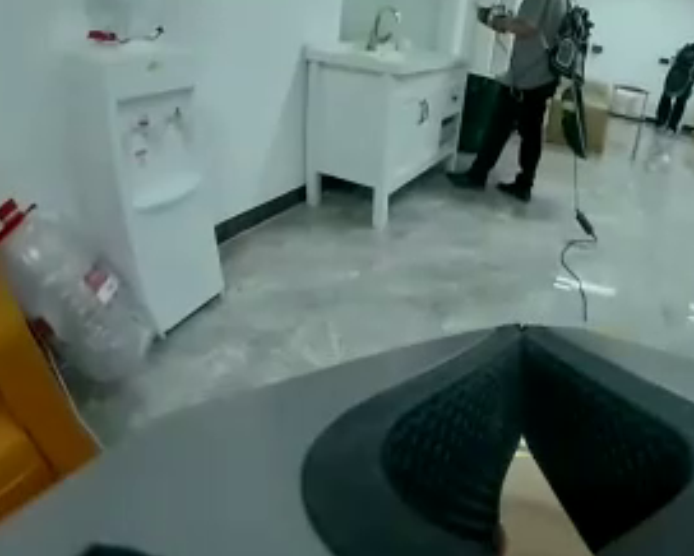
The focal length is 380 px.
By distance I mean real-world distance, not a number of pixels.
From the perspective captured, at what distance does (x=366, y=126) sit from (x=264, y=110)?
45.2cm

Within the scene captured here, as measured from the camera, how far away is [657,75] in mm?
3199

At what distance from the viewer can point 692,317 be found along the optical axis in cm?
118.6

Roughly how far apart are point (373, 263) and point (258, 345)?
58.0cm

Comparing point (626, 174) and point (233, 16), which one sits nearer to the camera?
point (233, 16)

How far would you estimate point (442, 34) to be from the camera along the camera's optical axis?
2.75 metres

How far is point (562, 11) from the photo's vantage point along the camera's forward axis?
55.04 inches

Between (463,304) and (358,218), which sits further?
(358,218)

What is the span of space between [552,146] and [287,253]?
262.6 centimetres

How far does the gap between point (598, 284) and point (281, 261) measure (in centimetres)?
134.0

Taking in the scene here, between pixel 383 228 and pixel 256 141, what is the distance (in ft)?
2.31

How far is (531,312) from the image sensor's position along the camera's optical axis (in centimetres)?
136.6

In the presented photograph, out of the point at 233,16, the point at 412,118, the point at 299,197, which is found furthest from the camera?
the point at 299,197

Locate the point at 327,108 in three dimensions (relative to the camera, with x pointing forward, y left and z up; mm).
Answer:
(1753, 127, 768)

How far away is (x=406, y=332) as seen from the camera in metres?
1.36

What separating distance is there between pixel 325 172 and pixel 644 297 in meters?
1.61

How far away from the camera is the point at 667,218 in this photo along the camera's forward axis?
6.046 feet

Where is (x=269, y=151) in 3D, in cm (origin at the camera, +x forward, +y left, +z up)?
(179.7, 37.6, 54.9)

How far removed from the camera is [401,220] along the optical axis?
1960 millimetres

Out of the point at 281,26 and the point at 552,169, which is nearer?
the point at 281,26

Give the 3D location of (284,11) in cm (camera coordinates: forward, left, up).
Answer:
(146.3, 35.2, 107.6)

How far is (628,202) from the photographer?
80.81 inches

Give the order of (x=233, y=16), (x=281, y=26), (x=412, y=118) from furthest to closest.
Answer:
(x=412, y=118) → (x=281, y=26) → (x=233, y=16)
